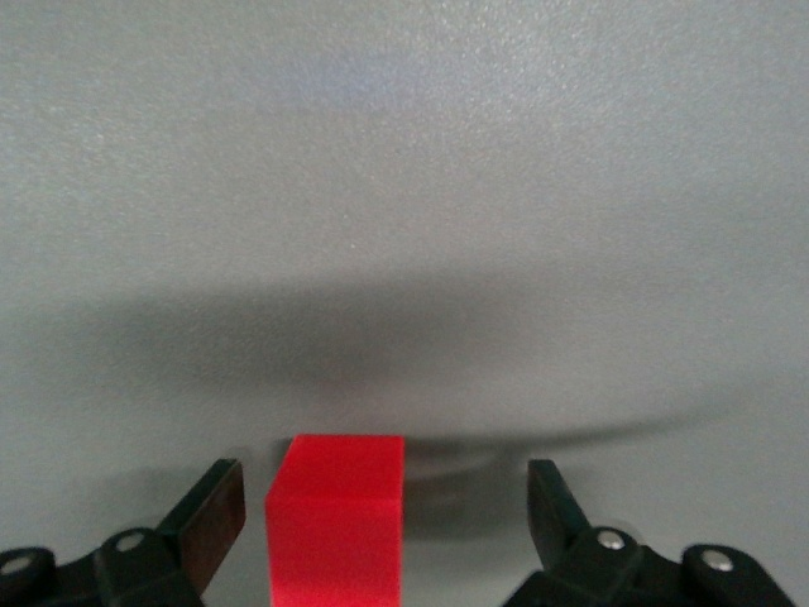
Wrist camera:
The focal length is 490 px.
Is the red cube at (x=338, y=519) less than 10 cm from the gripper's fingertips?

yep

